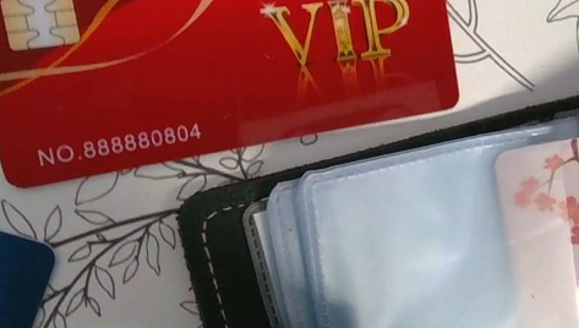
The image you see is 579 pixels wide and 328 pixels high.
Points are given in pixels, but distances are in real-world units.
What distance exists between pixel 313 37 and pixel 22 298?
0.068 meters

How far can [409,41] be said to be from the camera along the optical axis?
10.5 centimetres

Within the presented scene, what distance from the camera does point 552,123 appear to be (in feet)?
0.361

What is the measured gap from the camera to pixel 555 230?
9.9 cm

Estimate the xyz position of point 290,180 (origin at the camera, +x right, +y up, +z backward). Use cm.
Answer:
(0.0, -0.3, -10.0)

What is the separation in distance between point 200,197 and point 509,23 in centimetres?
7.4

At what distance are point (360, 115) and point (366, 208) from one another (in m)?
0.018

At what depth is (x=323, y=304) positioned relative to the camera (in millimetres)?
96

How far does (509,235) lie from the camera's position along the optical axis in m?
0.101

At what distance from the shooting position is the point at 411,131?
0.106 meters

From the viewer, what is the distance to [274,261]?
0.314 ft

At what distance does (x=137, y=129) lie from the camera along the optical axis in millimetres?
93

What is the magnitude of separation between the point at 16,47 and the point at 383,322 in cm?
8.0

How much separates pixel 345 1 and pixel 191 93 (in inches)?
1.35

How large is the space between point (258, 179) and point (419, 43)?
4.2cm

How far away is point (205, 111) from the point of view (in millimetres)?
96

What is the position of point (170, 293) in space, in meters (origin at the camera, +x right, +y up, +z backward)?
(-0.021, -0.023, -0.096)

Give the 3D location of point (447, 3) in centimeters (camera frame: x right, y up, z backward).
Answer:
(3.2, 3.3, -10.7)
